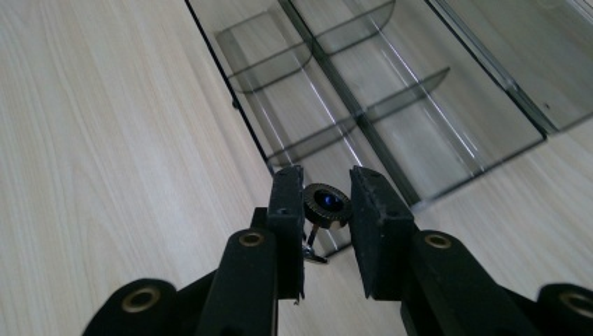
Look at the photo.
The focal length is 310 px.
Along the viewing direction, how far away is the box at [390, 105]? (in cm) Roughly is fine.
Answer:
20cm
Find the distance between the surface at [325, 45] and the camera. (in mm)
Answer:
215mm
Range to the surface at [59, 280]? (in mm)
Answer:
180mm
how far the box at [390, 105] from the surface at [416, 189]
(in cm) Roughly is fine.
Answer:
6cm
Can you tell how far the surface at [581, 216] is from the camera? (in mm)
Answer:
173mm
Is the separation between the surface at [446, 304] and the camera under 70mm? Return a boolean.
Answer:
true
